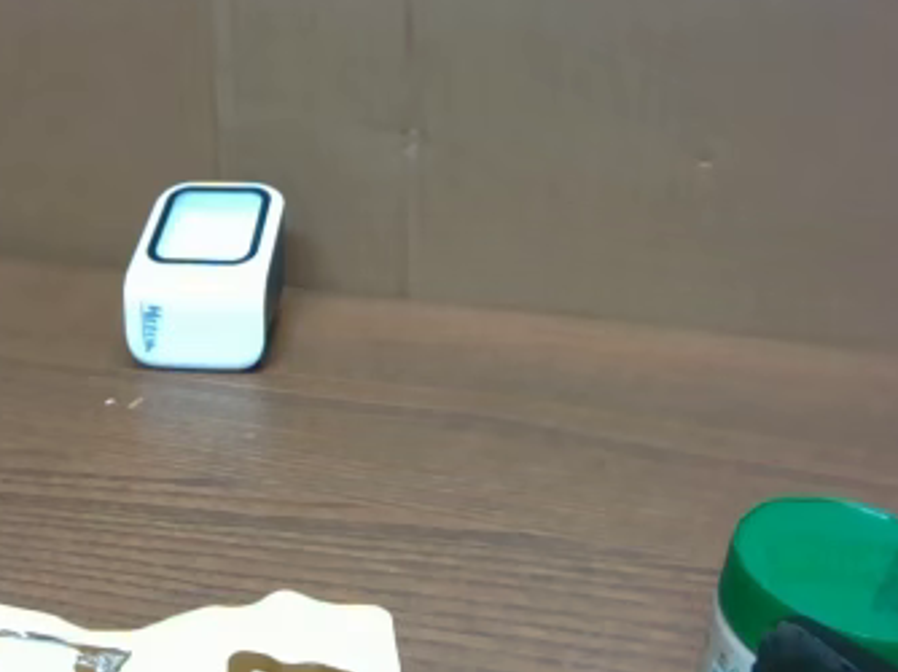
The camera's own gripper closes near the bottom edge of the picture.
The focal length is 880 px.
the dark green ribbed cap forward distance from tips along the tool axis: 13.4 cm
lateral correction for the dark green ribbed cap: right
